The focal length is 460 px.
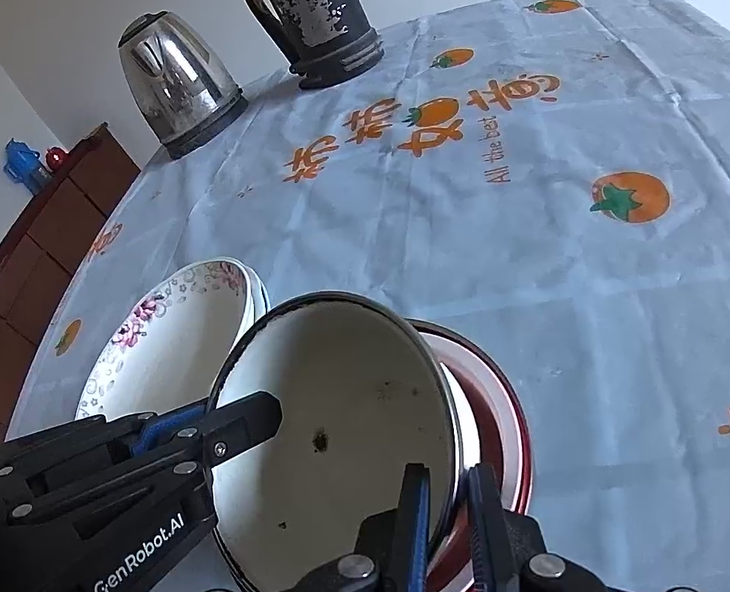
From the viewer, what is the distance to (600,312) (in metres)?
0.214

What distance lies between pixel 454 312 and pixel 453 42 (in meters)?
0.467

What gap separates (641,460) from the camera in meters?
0.160

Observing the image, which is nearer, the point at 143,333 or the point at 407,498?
the point at 407,498

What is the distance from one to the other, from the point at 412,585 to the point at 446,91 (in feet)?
1.526

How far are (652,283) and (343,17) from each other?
1.708 ft

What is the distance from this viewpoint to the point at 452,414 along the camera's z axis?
0.368 ft

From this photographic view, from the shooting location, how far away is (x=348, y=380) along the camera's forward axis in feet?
0.537

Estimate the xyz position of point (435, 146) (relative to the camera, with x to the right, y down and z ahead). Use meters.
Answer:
(0.057, -0.131, 0.376)

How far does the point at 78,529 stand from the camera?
7.9cm

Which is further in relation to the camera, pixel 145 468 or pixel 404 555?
pixel 145 468

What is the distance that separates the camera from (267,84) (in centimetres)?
75.5

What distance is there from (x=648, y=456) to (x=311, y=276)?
248mm

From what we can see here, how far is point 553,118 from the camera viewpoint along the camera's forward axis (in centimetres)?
34.1

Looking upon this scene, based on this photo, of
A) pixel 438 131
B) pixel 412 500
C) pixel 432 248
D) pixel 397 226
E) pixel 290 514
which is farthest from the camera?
pixel 438 131

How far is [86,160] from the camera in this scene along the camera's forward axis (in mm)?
2076

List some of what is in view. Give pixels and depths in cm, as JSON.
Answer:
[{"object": "bowl", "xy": [335, 436], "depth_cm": 16.6}, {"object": "red-rimmed plate", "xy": [497, 399], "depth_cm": 13.5}]

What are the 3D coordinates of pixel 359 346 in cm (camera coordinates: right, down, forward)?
(-0.2, 1.7, 15.5)
